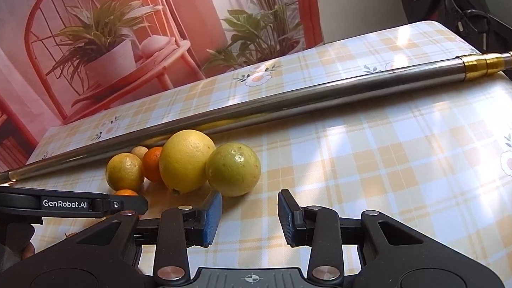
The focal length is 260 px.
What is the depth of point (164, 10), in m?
0.620
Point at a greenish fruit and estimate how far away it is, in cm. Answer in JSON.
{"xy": [233, 170], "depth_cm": 21.0}
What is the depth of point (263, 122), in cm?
28.4
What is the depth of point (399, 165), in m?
0.200
